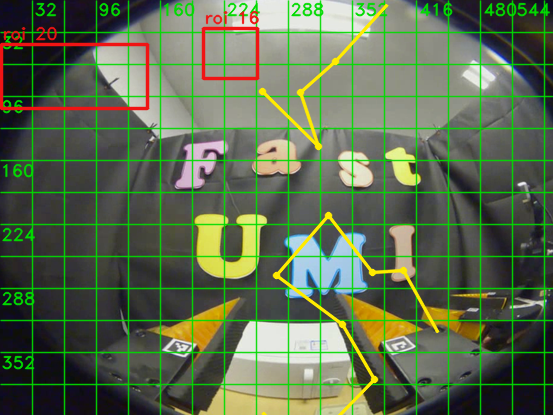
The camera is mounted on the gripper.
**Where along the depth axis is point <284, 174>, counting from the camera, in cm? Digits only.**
99.0

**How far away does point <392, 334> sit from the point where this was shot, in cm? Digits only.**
7.0

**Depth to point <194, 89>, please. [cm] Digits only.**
212.8

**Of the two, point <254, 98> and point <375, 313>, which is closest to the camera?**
point <375, 313>

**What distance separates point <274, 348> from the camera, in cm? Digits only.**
39.9

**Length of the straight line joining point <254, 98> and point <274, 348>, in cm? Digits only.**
293.8

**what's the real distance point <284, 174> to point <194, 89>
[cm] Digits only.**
246.7

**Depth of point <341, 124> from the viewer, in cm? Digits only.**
256.9

